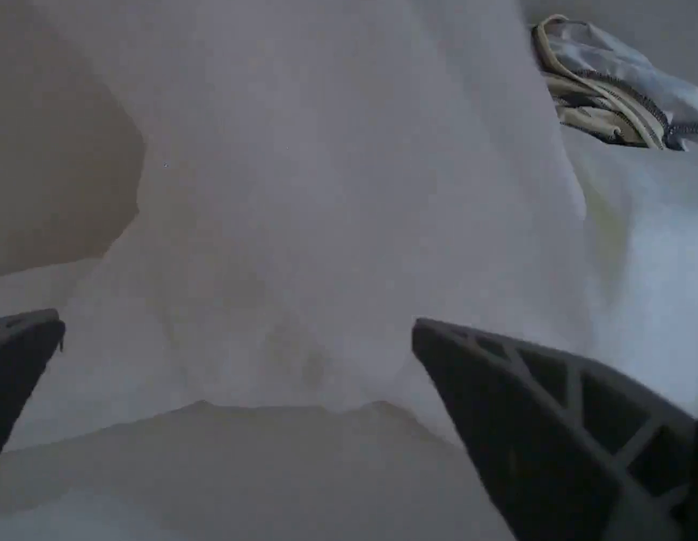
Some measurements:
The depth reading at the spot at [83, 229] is 470 millimeters.
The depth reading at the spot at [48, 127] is 408 millimeters.
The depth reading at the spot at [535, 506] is 84 millimeters.
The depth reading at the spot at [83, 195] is 459 millimeters.
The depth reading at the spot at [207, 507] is 269 millimeters.
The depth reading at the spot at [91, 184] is 462 millimeters.
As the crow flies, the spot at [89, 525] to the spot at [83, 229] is 296 millimeters.
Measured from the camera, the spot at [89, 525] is 261 millimeters away.
